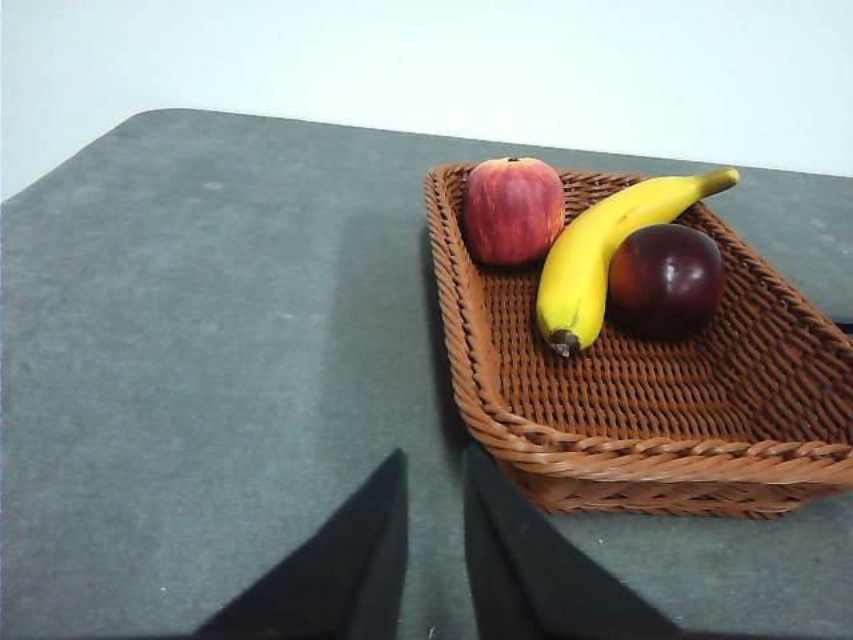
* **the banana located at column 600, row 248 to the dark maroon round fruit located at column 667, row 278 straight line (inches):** 2
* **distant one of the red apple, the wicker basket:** red apple
